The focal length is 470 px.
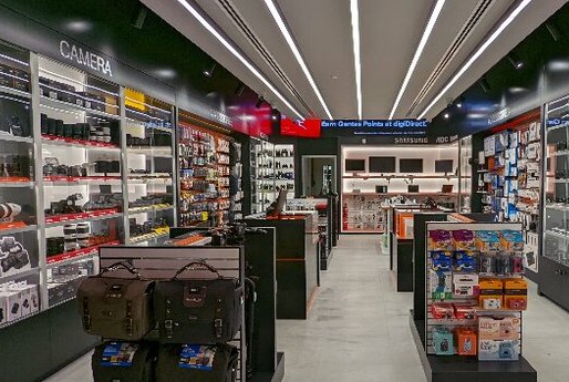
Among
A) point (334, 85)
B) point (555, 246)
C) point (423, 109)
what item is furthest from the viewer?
point (423, 109)

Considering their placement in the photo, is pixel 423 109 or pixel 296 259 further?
pixel 423 109

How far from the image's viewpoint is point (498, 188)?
1015cm

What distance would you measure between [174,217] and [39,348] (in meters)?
3.42

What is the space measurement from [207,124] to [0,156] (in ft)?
16.7

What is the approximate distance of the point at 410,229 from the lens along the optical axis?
7.50 m

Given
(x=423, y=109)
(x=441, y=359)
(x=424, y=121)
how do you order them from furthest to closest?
(x=424, y=121) → (x=423, y=109) → (x=441, y=359)

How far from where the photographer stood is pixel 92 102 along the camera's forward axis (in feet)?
19.0

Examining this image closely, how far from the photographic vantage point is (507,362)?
3.70 m

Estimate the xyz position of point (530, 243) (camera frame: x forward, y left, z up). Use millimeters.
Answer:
(7829, -4375, -924)

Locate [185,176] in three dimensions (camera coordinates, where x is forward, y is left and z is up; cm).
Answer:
(828, 159, 23)

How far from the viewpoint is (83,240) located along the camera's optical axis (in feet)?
18.7

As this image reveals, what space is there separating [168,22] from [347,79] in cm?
416

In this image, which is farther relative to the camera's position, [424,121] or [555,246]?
[424,121]

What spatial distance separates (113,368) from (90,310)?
320 millimetres

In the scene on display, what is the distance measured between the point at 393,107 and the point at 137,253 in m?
11.6

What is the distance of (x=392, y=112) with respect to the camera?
14383 millimetres

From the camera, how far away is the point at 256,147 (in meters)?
13.6

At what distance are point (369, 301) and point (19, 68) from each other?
4861 mm

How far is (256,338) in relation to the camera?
3.92m

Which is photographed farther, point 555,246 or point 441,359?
point 555,246

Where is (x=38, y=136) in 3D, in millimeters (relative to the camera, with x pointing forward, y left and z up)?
(4713, 2182, 485)

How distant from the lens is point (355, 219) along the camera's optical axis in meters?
16.2
